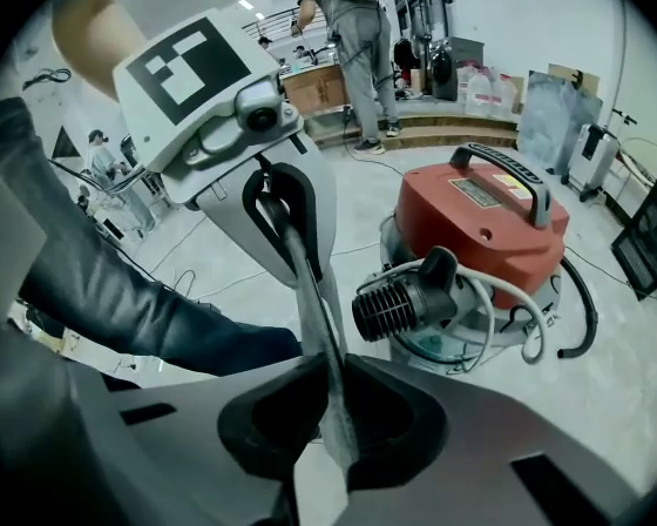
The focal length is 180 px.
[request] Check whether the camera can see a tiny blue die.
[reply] No
